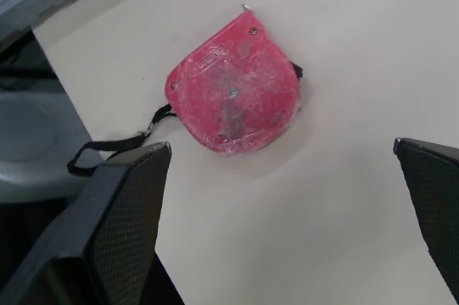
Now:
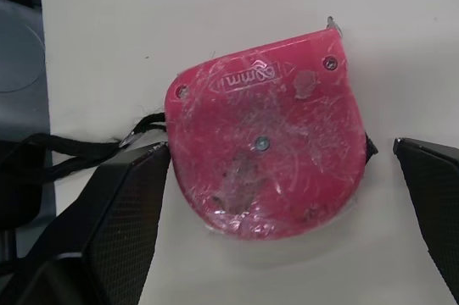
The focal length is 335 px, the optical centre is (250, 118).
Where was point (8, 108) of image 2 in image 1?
[44, 169]
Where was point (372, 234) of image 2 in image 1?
[320, 120]
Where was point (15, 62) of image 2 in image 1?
[36, 133]
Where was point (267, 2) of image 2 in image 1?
[202, 11]
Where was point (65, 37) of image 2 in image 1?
[80, 87]
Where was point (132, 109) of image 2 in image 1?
[144, 112]
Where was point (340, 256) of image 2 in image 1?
[307, 141]
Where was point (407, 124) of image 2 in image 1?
[316, 49]
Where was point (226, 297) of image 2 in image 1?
[249, 195]
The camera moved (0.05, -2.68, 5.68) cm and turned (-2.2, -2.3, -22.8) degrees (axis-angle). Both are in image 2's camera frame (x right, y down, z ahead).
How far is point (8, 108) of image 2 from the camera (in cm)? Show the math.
In image 1: (44, 169)
Lens distortion: small
Corrected for the turn = (44, 169) rotated by (2.2, 2.3, 22.8) degrees = (61, 76)
Parallax in x = 61 - 8 = 53 px
Pixels from centre = 61 - 250 = -189 px
Depth = (focal length * move right - pixels from centre * move ahead) / parallax = (335 * 0.05 - (-189) * 5.68) / 53 = (16.75 - (-1073.52)) / 53 = 1090.27 / 53 = 20.6 cm
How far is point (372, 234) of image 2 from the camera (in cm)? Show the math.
In image 1: (320, 120)
Lens distortion: small
Corrected for the turn = (320, 120) rotated by (2.2, 2.3, 22.8) degrees = (330, 137)
Parallax in y = 137 - 234 = -97 px
Pixels from centre = 137 - 118 = 19 px
Depth = (focal length * move down - pixels from centre * move ahead) / parallax = (335 * (-2.68) - 19 * 5.68) / (-97) = (-897.8 - 107.92) / (-97) = -1005.72 / (-97) = 10.4 cm
